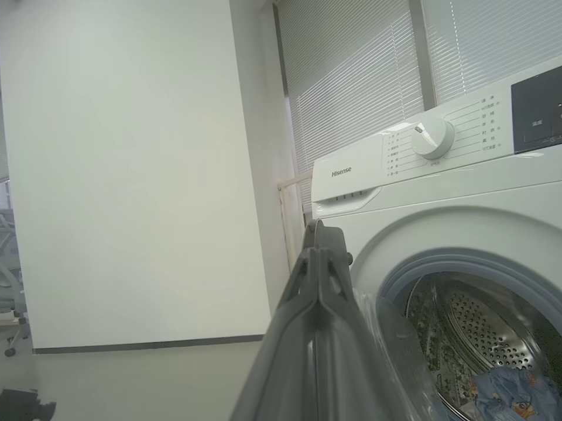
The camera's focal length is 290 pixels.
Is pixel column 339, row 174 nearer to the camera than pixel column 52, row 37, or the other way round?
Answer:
Pixel column 339, row 174
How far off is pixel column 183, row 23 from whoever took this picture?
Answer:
5.6 feet
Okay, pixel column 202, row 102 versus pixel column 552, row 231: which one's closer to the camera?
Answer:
Pixel column 552, row 231
